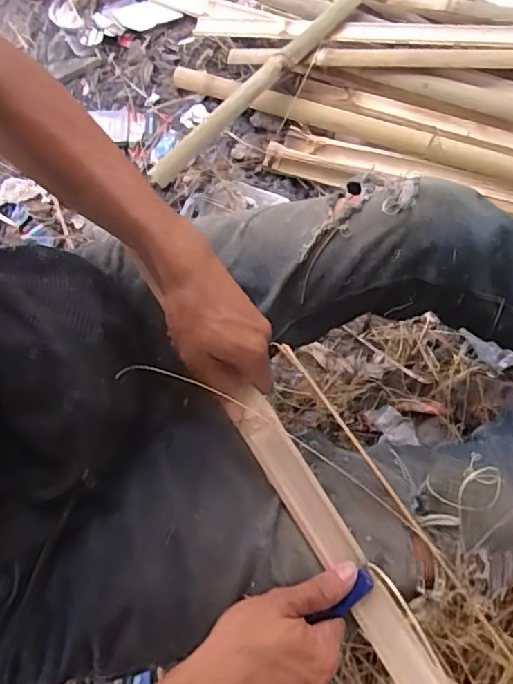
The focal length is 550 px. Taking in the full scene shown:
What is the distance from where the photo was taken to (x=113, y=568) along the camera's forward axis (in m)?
0.446

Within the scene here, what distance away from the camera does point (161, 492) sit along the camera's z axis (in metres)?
0.475

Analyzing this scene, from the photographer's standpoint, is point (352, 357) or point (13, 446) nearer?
point (13, 446)

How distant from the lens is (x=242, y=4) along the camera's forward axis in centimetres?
85.2

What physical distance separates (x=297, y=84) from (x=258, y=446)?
2.074ft

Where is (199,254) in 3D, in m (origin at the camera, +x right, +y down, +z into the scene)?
(-0.044, -0.070, 0.428)

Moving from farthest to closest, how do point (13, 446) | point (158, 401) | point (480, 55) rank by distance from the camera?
point (480, 55) > point (158, 401) > point (13, 446)

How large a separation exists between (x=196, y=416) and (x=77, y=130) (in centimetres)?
27.0

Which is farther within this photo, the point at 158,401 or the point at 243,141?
the point at 243,141

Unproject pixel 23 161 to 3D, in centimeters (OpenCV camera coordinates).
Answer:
(-18.6, -14.6, 43.3)

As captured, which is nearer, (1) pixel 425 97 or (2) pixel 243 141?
(1) pixel 425 97

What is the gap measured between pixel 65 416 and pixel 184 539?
5.31 inches

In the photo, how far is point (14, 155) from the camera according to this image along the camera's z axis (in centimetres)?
43.3

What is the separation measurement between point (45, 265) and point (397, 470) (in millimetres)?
360

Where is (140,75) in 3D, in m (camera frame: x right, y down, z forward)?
(-0.194, -0.448, 0.875)

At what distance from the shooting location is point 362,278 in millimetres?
512

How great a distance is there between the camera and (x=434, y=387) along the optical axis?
0.717 meters

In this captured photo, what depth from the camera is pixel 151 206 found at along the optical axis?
419 mm

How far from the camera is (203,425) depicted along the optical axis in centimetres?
52.1

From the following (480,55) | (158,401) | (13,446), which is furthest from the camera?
(480,55)

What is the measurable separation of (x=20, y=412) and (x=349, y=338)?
0.473 m

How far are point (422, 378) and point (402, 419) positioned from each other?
0.193 ft

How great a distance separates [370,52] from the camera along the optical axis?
76.1 cm
